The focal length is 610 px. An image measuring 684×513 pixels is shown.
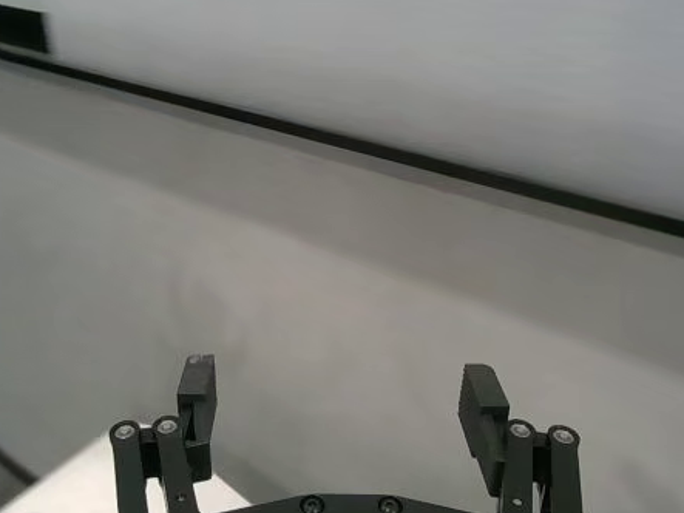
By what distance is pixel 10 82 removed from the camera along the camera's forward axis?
81.3 cm

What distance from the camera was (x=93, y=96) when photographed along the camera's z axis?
28.16 inches

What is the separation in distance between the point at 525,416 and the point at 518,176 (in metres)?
0.226

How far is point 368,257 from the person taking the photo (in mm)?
569

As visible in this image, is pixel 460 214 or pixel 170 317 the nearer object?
pixel 460 214

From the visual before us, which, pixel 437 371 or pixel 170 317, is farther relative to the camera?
pixel 170 317

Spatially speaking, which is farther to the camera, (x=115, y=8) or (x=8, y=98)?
(x=8, y=98)

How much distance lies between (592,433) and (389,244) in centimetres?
22.2

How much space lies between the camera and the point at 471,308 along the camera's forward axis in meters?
0.527

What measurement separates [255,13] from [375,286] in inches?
10.54

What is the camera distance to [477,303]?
0.521m

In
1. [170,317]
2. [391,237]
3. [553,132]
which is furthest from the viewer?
[170,317]

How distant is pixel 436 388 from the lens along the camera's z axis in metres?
0.599

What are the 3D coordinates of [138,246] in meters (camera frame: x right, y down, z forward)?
(-0.271, -0.013, 0.792)

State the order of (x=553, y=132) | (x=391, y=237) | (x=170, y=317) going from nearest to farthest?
1. (x=553, y=132)
2. (x=391, y=237)
3. (x=170, y=317)

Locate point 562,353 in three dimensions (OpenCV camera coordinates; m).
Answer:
(0.172, 0.075, 0.495)

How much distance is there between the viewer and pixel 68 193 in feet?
2.764

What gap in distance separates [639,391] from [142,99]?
1.823 feet

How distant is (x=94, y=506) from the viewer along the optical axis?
641 millimetres

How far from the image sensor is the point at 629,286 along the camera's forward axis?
441 millimetres

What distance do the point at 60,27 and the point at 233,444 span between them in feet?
1.915

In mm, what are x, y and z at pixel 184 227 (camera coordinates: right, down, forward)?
(-188, -34, 716)

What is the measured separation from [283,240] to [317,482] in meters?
0.331
